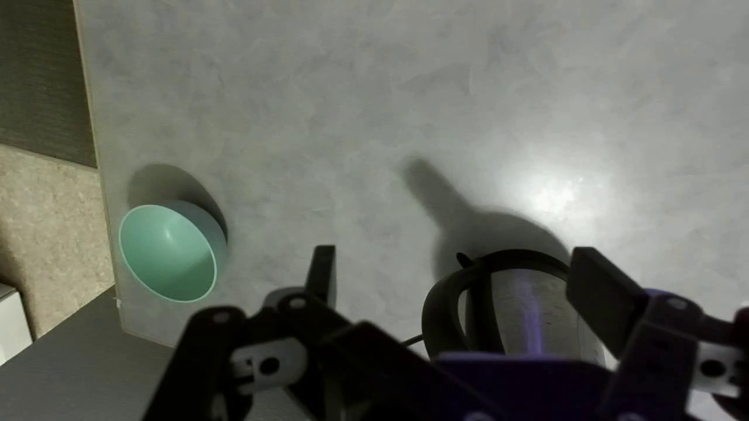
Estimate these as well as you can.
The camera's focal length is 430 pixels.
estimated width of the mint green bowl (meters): 0.147
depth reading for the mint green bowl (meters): 0.640
